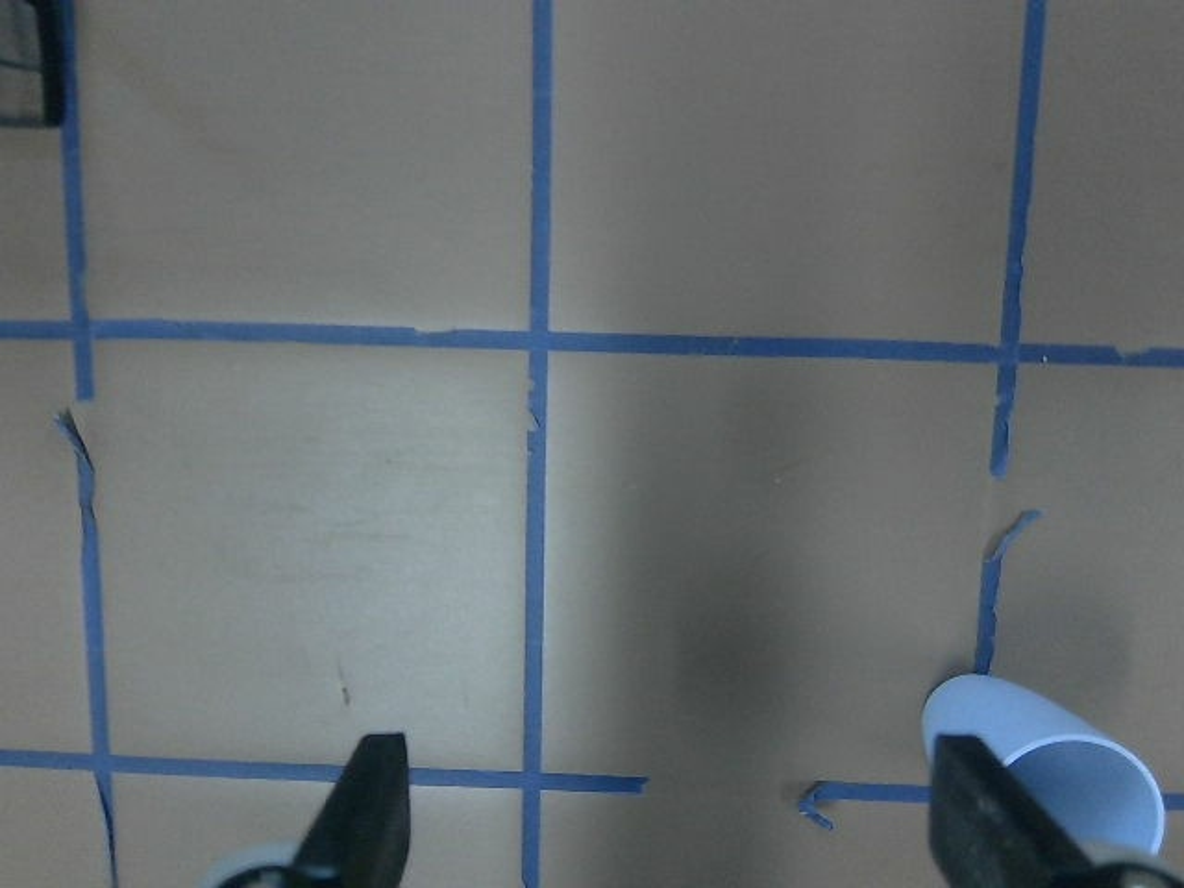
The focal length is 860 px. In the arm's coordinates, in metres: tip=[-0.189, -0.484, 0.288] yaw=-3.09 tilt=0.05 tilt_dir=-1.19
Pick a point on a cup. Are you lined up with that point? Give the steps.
Cup: pixel (1092, 785)
Spot straight below the gripper: (634, 520)
Gap right in the picture ≈ 0.209 m
Gap up in the picture ≈ -0.118 m
Picture right, in the arm's axes = (cos(yaw), sin(yaw)) = (cos(-3.09), sin(-3.09)) = (-0.999, -0.052)
Picture up, in the arm's axes = (-sin(yaw), cos(yaw)) = (0.052, -0.999)
Move = gap right × picture right + gap up × picture up = 0.209 × (-0.999, -0.052) + (-0.118) × (0.052, -0.999) = (-0.215, 0.107) m
Target = tip + move = (-0.189, -0.484) + (-0.215, 0.107) = (-0.404, -0.377) m
Length of the move = √((-0.215)² + 0.107²) = 0.240 m
Lined up (within 0.02 m)? 0.240 ≥ 0.02, so no
